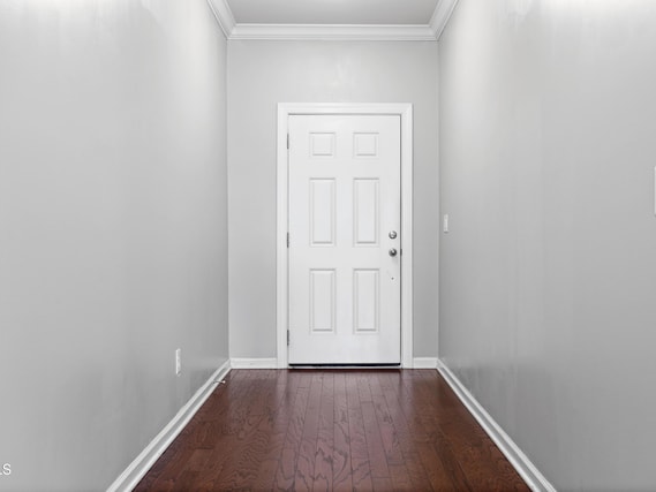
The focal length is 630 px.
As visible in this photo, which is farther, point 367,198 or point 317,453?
point 367,198

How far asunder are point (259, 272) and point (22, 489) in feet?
9.82

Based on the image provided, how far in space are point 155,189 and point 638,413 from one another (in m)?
2.00

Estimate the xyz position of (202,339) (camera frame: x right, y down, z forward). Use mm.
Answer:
(-731, 543, 3666)

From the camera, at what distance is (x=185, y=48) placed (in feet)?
10.7

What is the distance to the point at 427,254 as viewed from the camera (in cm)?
452

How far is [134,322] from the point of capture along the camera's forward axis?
7.90ft

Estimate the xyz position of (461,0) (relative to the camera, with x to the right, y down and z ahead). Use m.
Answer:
(0.79, -1.45, 3.68)

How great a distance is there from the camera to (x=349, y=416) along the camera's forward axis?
10.7 feet

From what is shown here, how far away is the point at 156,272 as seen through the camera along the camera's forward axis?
269 centimetres

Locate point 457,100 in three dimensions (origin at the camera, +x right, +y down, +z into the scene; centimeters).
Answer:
(80, -90, 385)

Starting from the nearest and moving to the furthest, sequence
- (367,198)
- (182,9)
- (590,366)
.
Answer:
1. (590,366)
2. (182,9)
3. (367,198)

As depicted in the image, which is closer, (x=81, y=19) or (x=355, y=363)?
(x=81, y=19)

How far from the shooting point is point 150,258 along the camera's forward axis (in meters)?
2.61

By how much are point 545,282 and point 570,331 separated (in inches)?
10.4

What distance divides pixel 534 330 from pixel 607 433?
64 cm

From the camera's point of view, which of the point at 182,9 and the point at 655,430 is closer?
the point at 655,430

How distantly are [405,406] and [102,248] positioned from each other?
202 centimetres

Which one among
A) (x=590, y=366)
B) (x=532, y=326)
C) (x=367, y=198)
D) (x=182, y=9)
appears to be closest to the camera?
(x=590, y=366)

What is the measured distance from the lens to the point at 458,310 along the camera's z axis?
3822 mm

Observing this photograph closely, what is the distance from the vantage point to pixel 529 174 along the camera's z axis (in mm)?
2406

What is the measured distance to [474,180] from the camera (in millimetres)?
3393

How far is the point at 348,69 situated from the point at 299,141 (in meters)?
0.63
